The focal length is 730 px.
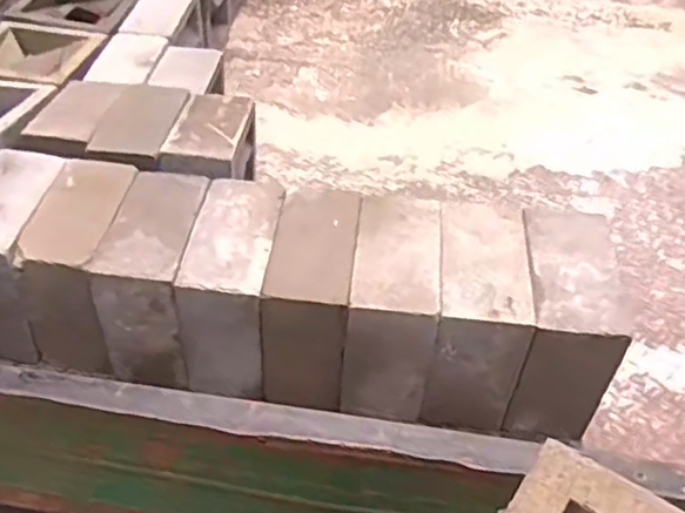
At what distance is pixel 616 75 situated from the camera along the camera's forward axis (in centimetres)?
161.1

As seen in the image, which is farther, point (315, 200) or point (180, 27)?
point (180, 27)

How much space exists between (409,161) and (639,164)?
1.364 feet

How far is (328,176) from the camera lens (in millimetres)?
1347

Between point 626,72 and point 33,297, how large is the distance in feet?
4.34

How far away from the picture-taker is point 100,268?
32.05 inches

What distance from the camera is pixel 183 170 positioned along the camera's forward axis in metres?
0.97

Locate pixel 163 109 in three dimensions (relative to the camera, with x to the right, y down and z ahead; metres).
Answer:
(-0.261, -0.213, 1.048)

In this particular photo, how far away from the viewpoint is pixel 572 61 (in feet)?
5.40

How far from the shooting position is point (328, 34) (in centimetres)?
172.1

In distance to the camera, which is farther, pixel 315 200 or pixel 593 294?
pixel 315 200

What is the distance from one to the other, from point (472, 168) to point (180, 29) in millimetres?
597

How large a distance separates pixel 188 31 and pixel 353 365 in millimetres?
814

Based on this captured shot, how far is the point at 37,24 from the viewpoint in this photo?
127.3cm

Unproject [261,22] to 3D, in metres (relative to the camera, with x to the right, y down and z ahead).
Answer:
(-0.195, -0.552, 1.730)

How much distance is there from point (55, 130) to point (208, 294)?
1.257 feet

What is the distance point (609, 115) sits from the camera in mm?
1495

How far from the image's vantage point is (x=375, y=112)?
1.50 metres

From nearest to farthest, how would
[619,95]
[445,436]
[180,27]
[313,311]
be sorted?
[445,436]
[313,311]
[180,27]
[619,95]

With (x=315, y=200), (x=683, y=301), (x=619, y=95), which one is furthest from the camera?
(x=619, y=95)

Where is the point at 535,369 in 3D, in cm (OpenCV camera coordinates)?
(21.4, 12.7, 83.4)

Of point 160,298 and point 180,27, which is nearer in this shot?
point 160,298

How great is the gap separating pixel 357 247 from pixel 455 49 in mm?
970
